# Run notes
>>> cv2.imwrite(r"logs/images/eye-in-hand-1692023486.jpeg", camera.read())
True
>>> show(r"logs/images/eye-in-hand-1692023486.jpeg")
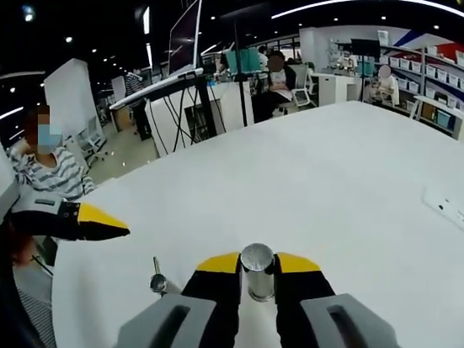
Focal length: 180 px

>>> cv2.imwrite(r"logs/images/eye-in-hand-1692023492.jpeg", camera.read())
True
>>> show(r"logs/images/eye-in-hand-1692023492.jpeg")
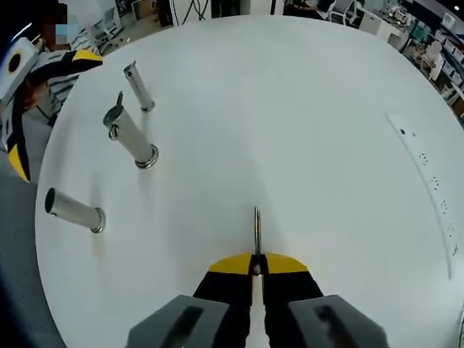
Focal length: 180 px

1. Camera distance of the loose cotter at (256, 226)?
roughly 12.9 centimetres
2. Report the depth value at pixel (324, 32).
roughly 31.5 centimetres
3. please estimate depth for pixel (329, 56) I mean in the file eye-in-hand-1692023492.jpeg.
roughly 24.3 centimetres
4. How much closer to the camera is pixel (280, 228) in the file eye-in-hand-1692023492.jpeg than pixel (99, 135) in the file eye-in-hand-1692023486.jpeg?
332.4 centimetres
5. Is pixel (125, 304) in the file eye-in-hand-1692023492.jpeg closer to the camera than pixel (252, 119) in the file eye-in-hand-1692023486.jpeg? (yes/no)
yes
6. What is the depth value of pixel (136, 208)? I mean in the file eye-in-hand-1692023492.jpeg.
roughly 14.0 centimetres
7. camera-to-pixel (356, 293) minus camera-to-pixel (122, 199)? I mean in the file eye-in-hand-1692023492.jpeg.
roughly -4.7 centimetres
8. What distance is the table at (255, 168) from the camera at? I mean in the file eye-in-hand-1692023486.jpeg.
roughly 29.9 centimetres
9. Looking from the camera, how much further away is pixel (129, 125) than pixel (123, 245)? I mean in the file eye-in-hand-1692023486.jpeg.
roughly 377.0 centimetres
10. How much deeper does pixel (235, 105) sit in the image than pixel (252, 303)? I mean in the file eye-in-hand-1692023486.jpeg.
roughly 175.0 centimetres
